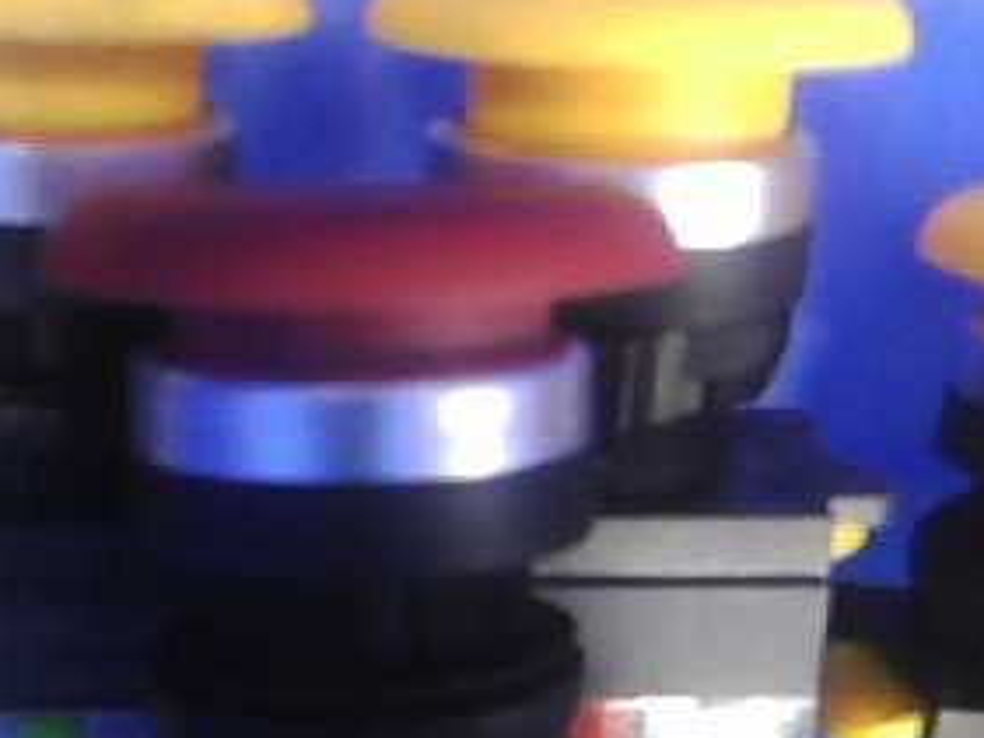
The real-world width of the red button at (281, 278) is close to 1.1 cm.
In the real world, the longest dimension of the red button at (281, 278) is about 3.6 cm.
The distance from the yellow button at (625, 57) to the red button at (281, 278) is 3.2 cm.
